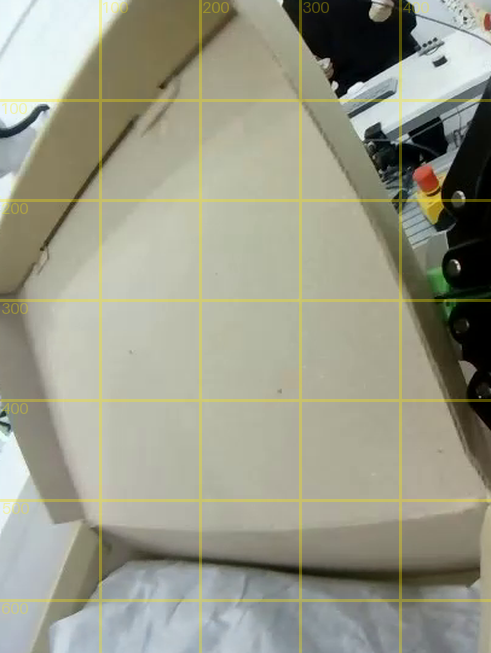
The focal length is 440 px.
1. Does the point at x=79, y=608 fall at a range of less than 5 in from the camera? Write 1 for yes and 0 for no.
0
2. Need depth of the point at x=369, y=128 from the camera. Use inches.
37.3 in
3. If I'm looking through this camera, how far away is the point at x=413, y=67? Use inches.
41.9 in
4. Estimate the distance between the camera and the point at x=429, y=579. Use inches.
8.0 in
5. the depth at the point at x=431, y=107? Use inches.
33.1 in
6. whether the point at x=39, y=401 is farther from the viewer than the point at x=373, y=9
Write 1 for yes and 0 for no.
0
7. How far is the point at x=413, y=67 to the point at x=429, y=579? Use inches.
51.5 in
